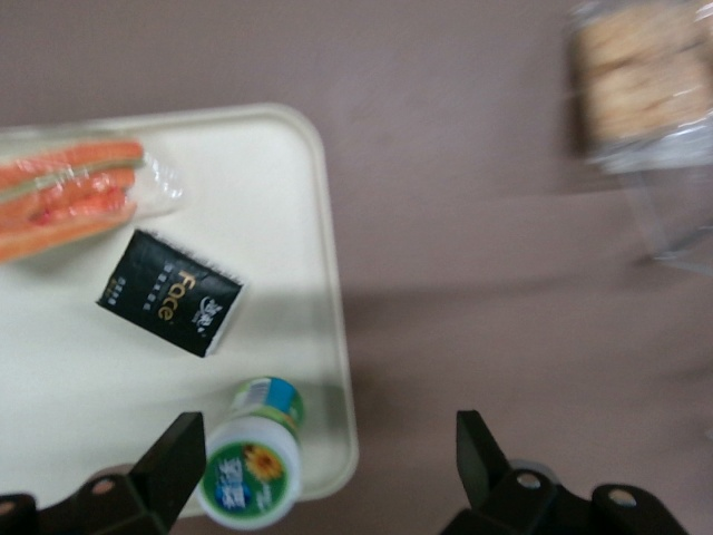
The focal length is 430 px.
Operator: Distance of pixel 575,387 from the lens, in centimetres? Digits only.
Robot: 32
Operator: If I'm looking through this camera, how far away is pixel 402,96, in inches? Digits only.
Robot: 11
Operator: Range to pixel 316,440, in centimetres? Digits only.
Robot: 31
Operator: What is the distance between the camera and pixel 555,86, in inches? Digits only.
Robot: 11
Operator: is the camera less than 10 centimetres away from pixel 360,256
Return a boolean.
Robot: False
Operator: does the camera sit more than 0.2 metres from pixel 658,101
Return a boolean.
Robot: True
